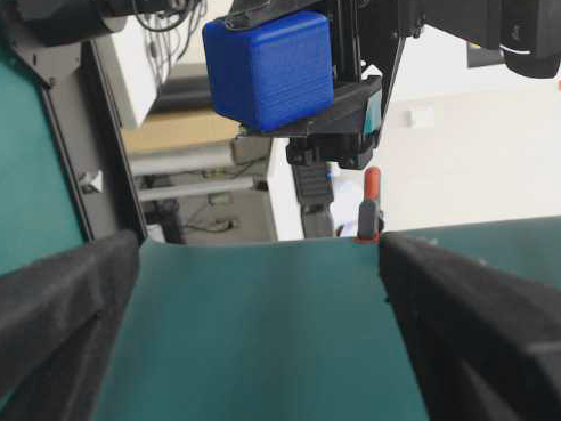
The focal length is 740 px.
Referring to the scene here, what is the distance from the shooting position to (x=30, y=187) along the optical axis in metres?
0.71

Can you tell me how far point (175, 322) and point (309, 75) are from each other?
54.5cm

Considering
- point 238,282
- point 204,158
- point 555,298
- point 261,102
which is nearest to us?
point 555,298

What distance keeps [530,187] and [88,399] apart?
108.75 inches

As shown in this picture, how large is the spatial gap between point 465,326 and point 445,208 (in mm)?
2723

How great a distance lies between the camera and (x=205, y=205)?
215.3 cm

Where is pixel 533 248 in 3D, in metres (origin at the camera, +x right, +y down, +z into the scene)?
(0.284, 0.042, 0.838)

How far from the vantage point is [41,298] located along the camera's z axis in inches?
4.26

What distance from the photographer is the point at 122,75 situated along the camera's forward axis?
1.02m

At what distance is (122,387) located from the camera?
0.72 meters

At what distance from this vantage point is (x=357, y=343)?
747 mm

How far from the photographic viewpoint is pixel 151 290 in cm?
85.3

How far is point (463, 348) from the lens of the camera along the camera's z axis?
0.372ft

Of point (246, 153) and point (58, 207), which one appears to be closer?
point (58, 207)

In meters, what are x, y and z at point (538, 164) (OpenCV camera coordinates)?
(0.933, -0.165, 2.697)

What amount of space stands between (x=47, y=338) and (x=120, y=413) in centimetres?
61.6

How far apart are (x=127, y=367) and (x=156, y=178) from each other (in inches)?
52.77

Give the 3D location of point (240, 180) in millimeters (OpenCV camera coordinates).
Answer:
(-101, -74, 1861)

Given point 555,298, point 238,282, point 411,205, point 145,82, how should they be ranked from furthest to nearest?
point 411,205
point 145,82
point 238,282
point 555,298

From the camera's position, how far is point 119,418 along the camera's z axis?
0.68 metres

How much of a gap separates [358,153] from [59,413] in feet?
0.88

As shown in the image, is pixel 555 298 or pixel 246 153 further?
pixel 246 153

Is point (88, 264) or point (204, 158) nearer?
point (88, 264)
